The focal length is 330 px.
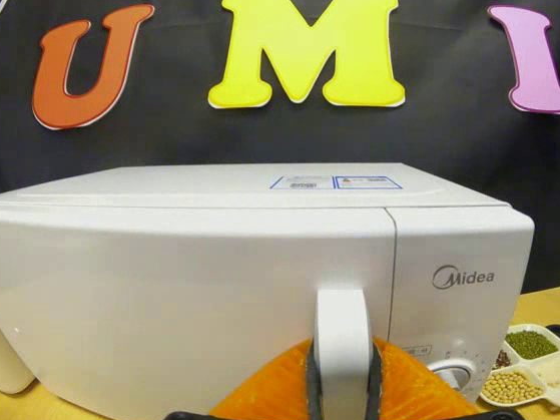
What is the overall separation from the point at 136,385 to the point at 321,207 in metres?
0.199

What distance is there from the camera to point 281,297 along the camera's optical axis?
0.145m

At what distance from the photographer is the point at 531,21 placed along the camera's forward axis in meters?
0.415

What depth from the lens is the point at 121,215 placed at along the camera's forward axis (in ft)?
0.531

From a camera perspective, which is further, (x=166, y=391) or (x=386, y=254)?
(x=166, y=391)

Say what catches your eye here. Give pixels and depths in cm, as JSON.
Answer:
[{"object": "white microwave", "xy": [162, 289], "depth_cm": 15.5}]

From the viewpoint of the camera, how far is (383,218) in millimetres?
138

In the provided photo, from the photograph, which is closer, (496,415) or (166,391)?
(496,415)

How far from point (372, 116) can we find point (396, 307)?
1.567 ft

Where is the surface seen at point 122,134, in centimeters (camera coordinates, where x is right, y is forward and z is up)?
(-31.4, 55.8, 15.9)

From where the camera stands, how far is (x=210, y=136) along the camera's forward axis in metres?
0.561

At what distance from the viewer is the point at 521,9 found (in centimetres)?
41.6

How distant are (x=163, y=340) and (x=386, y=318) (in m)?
0.127

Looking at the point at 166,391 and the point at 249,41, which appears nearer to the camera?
the point at 166,391

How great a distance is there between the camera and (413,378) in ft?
0.325

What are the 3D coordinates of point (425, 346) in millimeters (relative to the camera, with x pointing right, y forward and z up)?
(69, 134, -79)

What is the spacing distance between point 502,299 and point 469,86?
1.746 ft

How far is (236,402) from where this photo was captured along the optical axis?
0.094 meters
